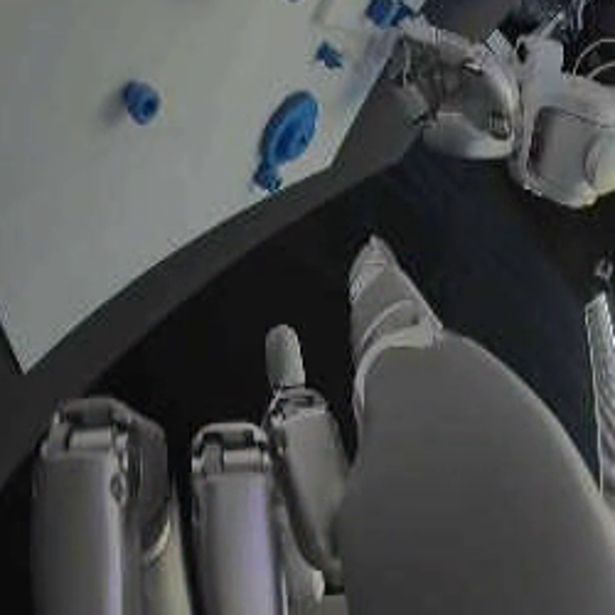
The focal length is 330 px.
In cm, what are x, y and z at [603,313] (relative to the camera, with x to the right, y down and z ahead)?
(212.5, -8.1, 180.1)

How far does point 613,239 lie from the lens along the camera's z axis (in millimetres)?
1832

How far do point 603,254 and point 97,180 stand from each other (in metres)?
2.911

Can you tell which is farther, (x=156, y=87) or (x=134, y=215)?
(x=134, y=215)

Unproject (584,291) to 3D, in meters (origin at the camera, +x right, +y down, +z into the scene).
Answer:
(2.100, -0.210, 2.002)

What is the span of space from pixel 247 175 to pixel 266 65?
0.317 ft

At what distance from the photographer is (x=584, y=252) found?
196.4cm

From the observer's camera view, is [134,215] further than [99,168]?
Yes

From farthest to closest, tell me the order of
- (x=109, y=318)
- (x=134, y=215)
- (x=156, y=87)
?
(x=109, y=318)
(x=134, y=215)
(x=156, y=87)

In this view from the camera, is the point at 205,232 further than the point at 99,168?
Yes

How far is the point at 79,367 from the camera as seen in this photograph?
0.835ft

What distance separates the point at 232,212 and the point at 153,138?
14.6cm

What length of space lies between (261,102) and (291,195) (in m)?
0.205

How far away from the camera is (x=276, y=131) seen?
272 mm

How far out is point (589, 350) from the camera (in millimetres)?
1764

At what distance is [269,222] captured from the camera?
0.447m

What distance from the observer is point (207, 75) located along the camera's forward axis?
179 mm

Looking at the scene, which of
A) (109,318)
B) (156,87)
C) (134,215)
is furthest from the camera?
(109,318)

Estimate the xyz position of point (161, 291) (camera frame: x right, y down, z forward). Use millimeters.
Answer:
(-144, -17, 319)

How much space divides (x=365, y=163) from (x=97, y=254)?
0.516m

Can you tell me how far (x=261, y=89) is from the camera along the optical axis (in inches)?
9.17

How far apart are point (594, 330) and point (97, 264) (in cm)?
267.6

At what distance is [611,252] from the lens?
6.083ft
